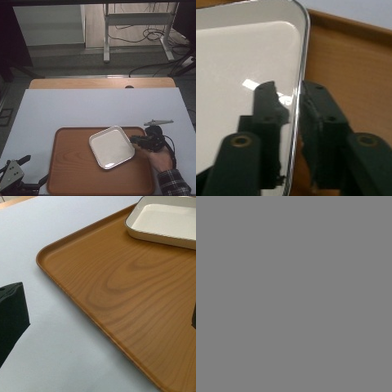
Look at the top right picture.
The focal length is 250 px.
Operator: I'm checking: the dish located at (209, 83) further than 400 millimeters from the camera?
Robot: nope
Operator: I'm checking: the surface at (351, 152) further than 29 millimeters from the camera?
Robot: yep
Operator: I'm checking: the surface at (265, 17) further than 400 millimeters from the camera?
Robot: nope
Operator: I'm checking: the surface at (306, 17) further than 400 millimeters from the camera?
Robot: nope
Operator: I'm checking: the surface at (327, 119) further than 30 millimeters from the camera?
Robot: yep
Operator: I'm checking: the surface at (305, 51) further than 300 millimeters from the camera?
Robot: nope
